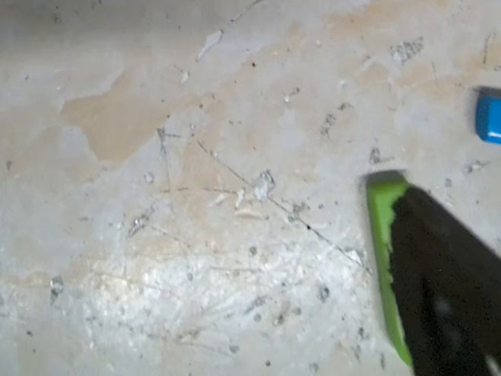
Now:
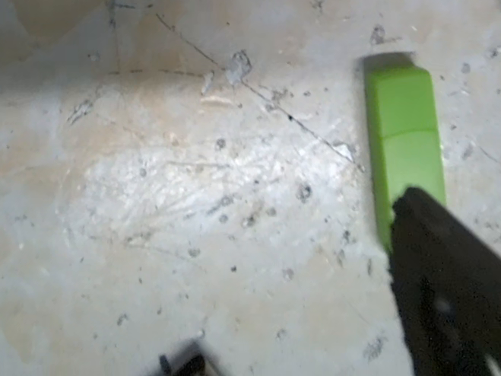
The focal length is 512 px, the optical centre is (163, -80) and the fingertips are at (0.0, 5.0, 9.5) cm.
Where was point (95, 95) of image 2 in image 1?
[150, 210]
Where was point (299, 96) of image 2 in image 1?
[315, 208]
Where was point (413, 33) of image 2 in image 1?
[403, 153]
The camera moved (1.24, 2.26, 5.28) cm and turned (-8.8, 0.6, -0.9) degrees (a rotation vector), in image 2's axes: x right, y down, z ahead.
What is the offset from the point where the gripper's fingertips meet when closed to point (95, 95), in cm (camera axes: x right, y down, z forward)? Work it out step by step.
Same point in image 1: (150, 210)
Lens distortion: small
Corrected for the turn = (150, 210) rotated by (8.8, -0.6, 0.9) degrees = (142, 114)
Parallax in x = 142 − 95 = 47 px
Pixels from centre = 142 − 163 = -21 px
Depth = (focal length × move right − pixels from centre × move ahead) ÷ parallax = (512 × 1.24 − (-21) × 5.28) ÷ 47 = (634.88 − (-110.88)) ÷ 47 = 745.76 ÷ 47 = 15.9 cm
Right of the camera ≈ -2.1 cm
Down from the camera ≈ 5.1 cm
Offset = (right, down, depth) − fingertips = (-2.1, 5.1, 15.9) − (0.0, 5.0, 9.5) = (-2.1, 0.1, 6.4) cm
Is that point where the fingertips would close? no
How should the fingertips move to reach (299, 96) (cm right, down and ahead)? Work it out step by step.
Same point in image 1: (315, 208)
Lens distortion: small, but non-square pixels can throw off triangulation
Depth ≈ 16.1 cm
Right of the camera ≈ 4.3 cm
Down from the camera ≈ 5.2 cm
Offset = (right, down, depth) − fingertips = (4.3, 5.2, 16.1) − (0.0, 5.0, 9.5) = (4.3, 0.2, 6.6) cm
Is that point where the fingertips would close? no
